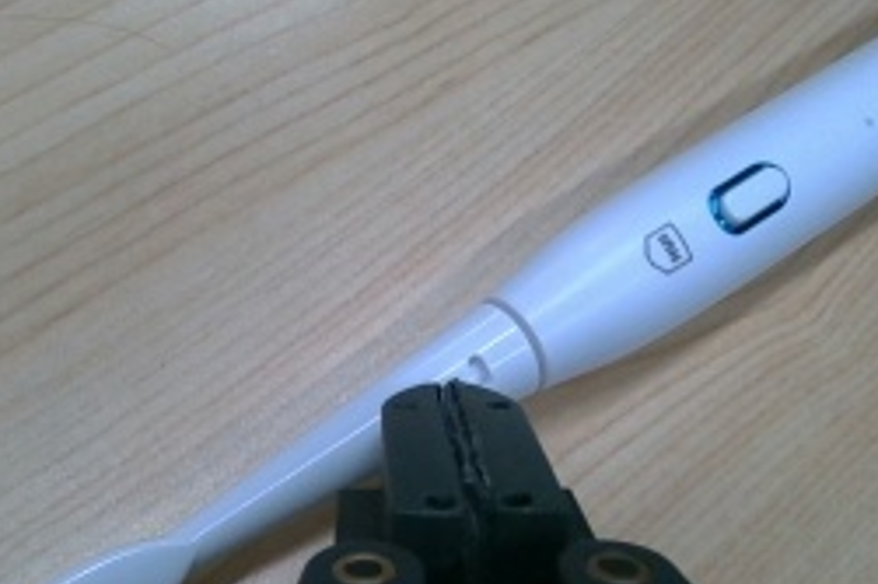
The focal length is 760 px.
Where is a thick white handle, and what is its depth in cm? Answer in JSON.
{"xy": [676, 243], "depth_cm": 11.3}
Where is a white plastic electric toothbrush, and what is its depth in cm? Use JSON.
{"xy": [725, 208], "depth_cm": 11.6}
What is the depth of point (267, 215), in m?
0.136
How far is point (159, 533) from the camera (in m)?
0.114
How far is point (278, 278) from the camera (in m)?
0.131
